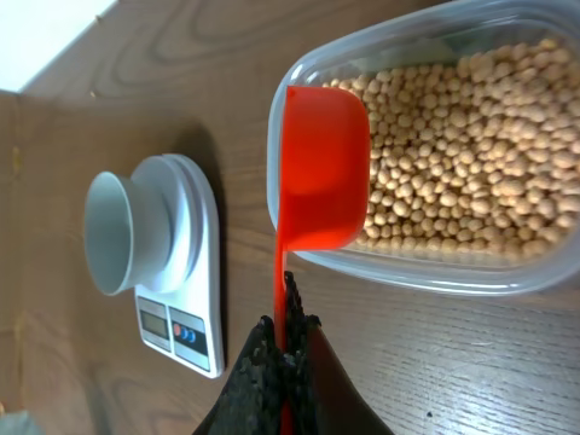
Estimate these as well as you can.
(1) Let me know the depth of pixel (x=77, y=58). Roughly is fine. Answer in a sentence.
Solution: It's roughly 65 centimeters from the lens.
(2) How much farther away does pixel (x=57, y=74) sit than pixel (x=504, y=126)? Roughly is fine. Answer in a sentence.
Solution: The gap is 55 centimeters.
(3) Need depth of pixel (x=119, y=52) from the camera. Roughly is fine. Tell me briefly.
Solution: Close to 54 centimeters.
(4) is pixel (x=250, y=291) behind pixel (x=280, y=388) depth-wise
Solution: yes
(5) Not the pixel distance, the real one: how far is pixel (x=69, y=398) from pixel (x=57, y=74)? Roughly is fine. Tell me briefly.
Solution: Roughly 61 centimeters in a straight line.
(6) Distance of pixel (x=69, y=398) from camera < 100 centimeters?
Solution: yes
